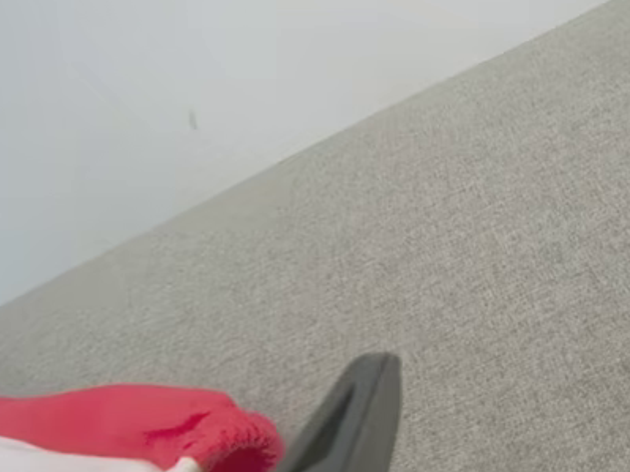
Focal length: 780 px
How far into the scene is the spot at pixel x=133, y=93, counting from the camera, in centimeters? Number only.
61.2
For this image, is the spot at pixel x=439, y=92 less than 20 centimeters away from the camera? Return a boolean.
False
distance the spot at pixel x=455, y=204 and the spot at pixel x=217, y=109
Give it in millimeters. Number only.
372
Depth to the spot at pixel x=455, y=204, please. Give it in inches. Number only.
10.3
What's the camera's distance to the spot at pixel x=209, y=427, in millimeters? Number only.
191
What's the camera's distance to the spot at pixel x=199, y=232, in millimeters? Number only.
382
